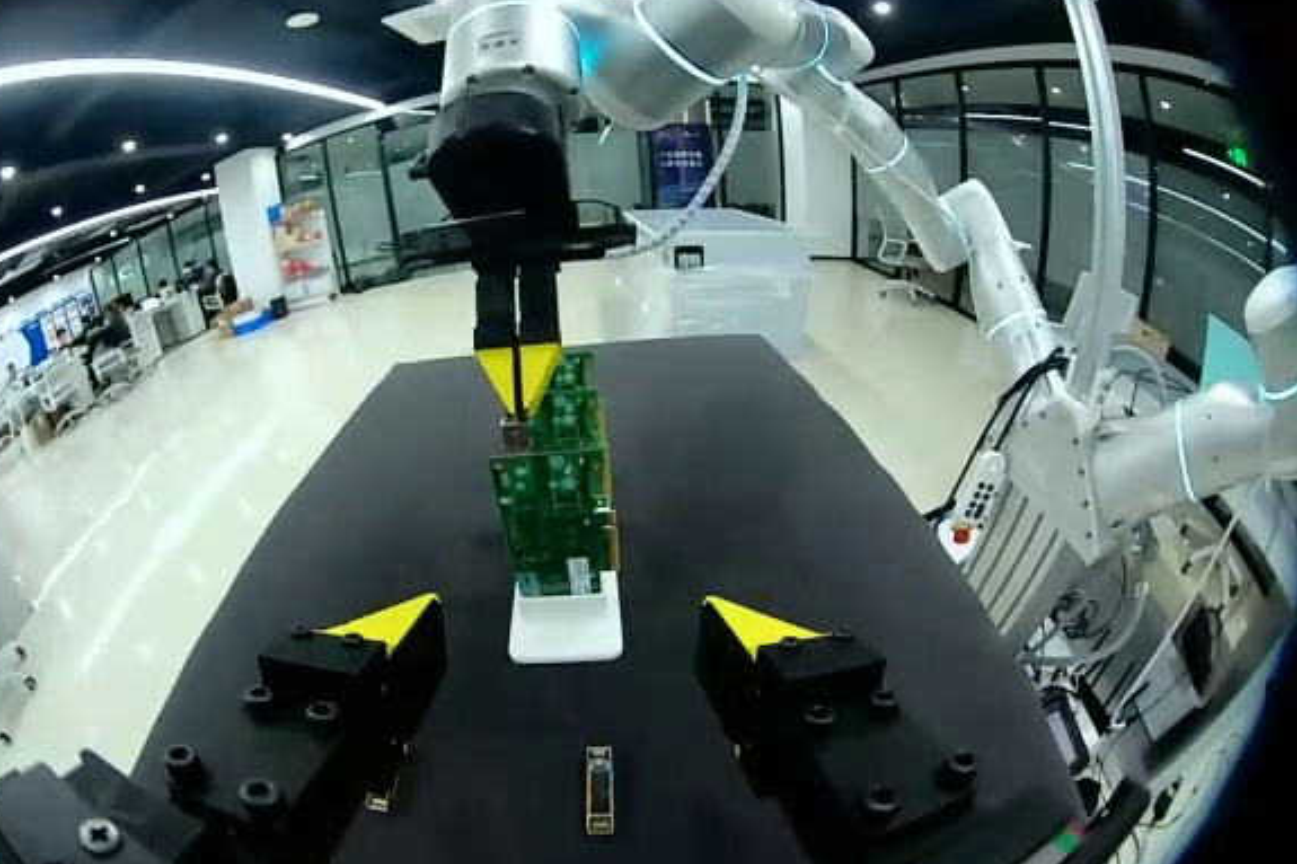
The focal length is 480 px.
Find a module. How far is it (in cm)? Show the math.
Position in the image: (551, 486)
Opposite edges: (496, 486), (607, 468)
Size in pixels = sqrt((607 - 496)^2 + (486 - 468)^2) = 112 px
Actual size: about 6.4 cm
Depth = focal length * actual size / size in pixels = 480 * 6.4 / 112 = 27.4 cm
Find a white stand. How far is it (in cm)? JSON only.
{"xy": [551, 628], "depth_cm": 32.3}
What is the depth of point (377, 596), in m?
0.360
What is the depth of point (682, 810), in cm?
19.7
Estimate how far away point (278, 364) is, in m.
3.447
